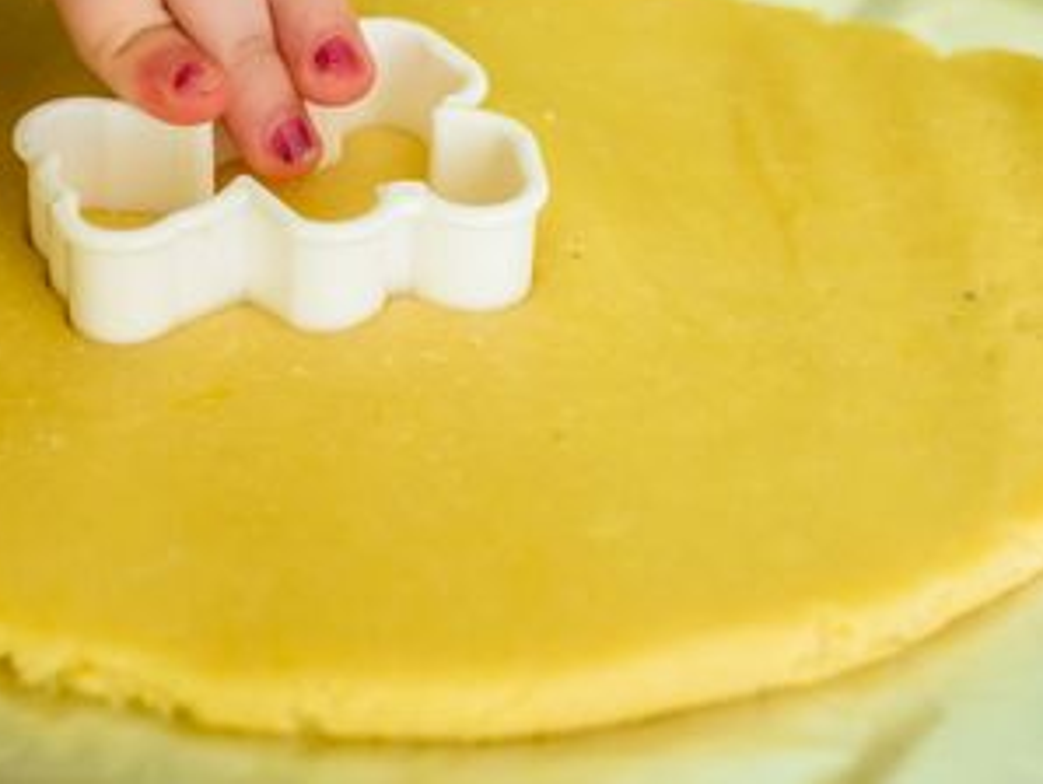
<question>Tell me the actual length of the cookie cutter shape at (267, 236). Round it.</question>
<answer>Roughly 7cm</answer>
